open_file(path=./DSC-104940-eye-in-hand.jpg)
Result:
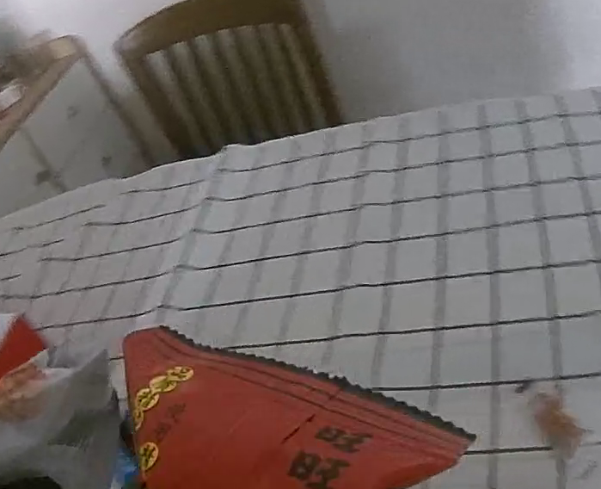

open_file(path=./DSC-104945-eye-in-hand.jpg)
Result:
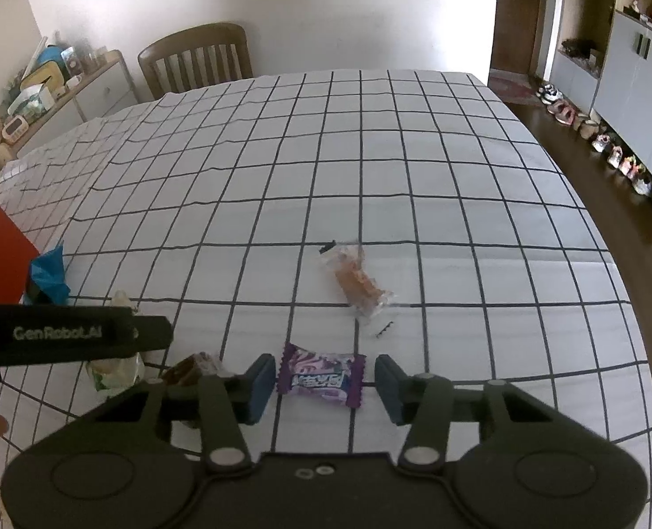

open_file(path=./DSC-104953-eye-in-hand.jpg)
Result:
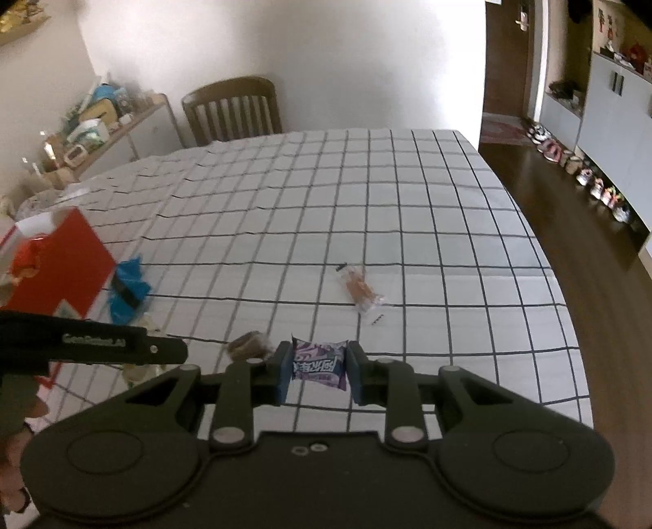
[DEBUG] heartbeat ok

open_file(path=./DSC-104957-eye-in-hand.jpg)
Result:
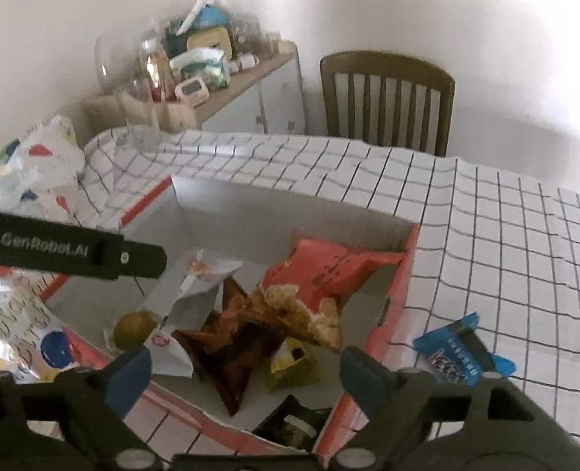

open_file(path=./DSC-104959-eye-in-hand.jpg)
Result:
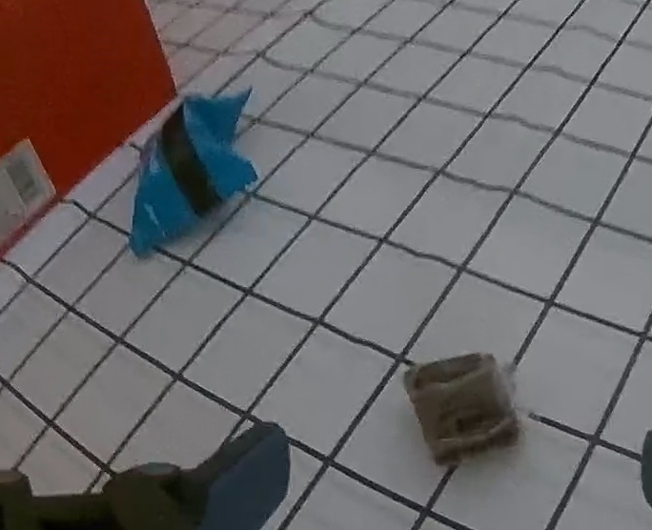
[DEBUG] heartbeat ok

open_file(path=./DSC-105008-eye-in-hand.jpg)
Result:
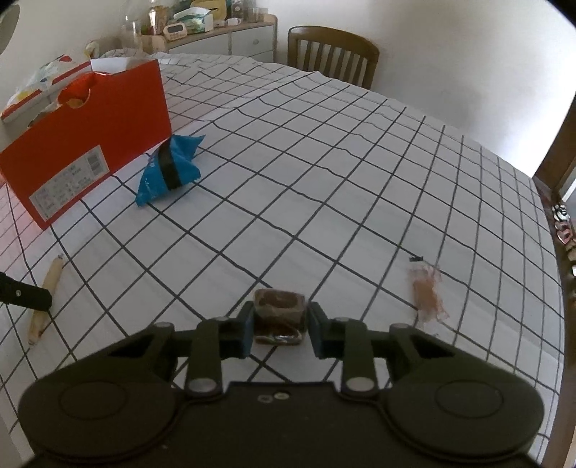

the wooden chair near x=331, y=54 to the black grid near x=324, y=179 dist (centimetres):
98
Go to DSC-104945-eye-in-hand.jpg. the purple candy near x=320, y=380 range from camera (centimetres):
16
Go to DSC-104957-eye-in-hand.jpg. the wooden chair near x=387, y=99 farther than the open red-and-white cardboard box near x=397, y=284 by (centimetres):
87
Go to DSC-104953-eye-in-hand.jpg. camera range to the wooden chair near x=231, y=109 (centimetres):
104
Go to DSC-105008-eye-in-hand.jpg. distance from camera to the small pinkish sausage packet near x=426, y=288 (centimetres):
18
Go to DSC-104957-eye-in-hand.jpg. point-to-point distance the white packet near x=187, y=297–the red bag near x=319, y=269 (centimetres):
12
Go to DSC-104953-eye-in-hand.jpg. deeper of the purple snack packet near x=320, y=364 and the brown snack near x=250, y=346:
brown snack
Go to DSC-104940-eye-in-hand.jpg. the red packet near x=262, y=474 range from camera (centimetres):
11
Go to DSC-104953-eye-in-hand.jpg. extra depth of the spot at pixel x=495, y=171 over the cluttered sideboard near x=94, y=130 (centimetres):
93
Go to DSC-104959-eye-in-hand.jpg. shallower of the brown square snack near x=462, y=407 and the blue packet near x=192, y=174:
brown square snack
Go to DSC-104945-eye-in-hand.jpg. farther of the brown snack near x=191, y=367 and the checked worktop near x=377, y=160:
checked worktop
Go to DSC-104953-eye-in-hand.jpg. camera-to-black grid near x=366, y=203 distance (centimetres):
35
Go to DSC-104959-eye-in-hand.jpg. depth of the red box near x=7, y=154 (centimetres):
34
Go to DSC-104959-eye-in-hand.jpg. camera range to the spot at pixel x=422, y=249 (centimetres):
29
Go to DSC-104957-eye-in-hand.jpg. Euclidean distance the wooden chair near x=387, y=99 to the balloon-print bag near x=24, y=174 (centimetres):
104
